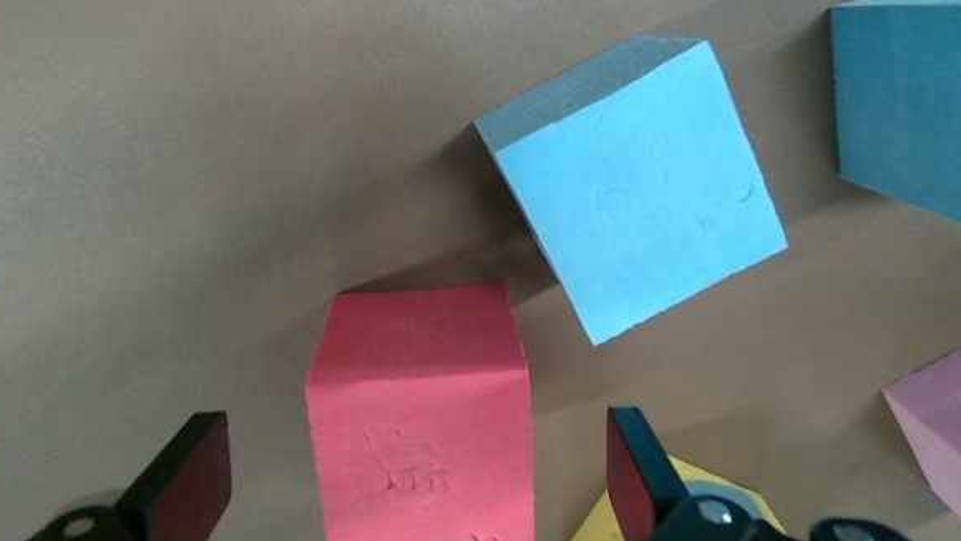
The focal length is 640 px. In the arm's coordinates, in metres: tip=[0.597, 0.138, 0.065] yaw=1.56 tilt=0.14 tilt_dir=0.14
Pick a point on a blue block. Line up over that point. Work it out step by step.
Blue block: at (639, 211)
Spot straight below the gripper: (419, 394)
Gap right in the picture ≈ 0.057 m
Gap up in the picture ≈ 0.051 m
Picture right, in the arm's axes = (cos(yaw), sin(yaw)) = (cos(1.56), sin(1.56)) = (0.011, 1.000)
Picture up, in the arm's axes = (-sin(yaw), cos(yaw)) = (-1.000, 0.011)
Move = gap right * picture right + gap up * picture up = 0.057 * (0.011, 1.000) + 0.051 * (-1.000, 0.011) = (-0.050, 0.058) m
New position = tip + move = (0.597, 0.138) + (-0.050, 0.058) = (0.547, 0.196) m
Distance to move = sqrt((-0.050)^2 + 0.058^2) = 0.077 m
Lined up before moving (within 0.02 m)? 0.077 >= 0.02, so no
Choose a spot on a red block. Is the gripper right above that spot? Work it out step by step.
Red block: at (419, 440)
Spot straight below the gripper: (419, 394)
Gap right in the picture ≈ -0.001 m
Gap up in the picture ≈ -0.014 m
Picture right, in the arm's axes = (cos(yaw), sin(yaw)) = (cos(1.56), sin(1.56)) = (0.011, 1.000)
Picture up, in the arm's axes = (-sin(yaw), cos(yaw)) = (-1.000, 0.011)
Move = gap right * picture right + gap up * picture up = -0.001 * (0.011, 1.000) + (-0.014) * (-1.000, 0.011) = (0.014, -0.001) m
New position = tip + move = (0.597, 0.138) + (0.014, -0.001) = (0.611, 0.137) m
Distance to move = sqrt(0.014^2 + (-0.001)^2) = 0.014 m
Lined up (within 0.02 m)? 0.014 < 0.02, so yes
